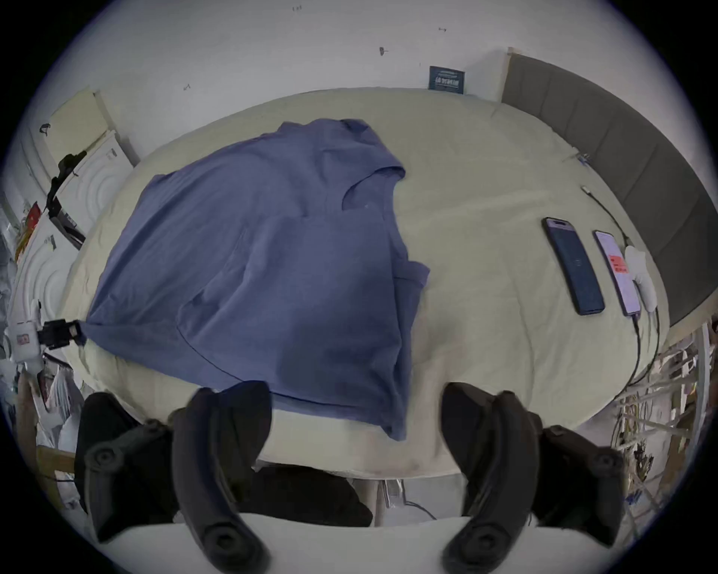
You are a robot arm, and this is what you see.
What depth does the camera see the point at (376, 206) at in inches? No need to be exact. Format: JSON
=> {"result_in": 9}
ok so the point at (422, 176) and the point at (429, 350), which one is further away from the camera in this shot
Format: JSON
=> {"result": "point at (422, 176)"}
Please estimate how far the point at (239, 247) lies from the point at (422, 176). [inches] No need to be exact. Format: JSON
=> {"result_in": 10}
